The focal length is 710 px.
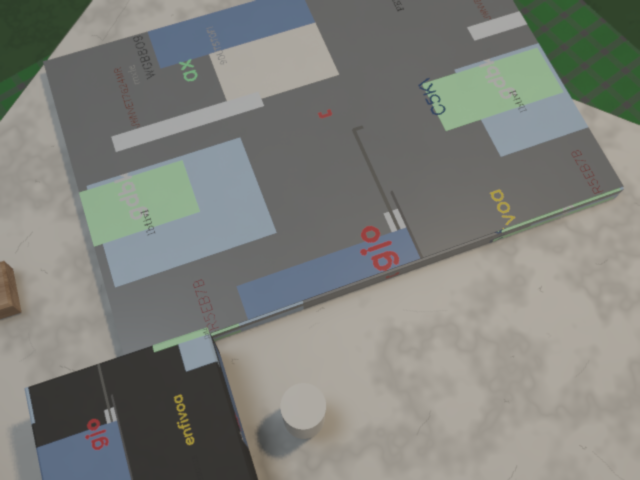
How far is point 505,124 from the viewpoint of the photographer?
34.1 cm

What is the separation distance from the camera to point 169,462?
0.252 meters

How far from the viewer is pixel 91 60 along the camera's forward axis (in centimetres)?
35.2

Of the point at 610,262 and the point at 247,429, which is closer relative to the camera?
the point at 247,429

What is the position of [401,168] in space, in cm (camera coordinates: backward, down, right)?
(-33.1, -3.3, 3.8)

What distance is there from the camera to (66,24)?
111.4cm

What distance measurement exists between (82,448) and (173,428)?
0.107ft

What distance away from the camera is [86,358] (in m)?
0.306

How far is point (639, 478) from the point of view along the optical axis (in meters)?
0.290

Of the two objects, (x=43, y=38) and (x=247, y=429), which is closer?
(x=247, y=429)

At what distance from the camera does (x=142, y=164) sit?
0.330 m

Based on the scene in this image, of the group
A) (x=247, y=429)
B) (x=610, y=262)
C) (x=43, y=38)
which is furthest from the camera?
(x=43, y=38)

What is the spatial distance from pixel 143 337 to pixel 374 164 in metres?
0.130

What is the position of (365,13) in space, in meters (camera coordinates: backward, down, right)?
(-0.365, -0.117, 0.023)

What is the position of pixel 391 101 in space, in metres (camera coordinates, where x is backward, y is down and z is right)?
(-0.345, -0.067, 0.035)

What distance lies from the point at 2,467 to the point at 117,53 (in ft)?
0.652

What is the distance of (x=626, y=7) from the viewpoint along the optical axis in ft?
3.738

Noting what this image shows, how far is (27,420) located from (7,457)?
0.016 metres

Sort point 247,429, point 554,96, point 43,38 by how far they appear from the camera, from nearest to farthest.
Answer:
point 247,429 → point 554,96 → point 43,38

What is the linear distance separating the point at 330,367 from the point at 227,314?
0.050 meters

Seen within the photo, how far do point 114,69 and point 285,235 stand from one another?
0.404 ft

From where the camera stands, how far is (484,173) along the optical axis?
13.01 inches
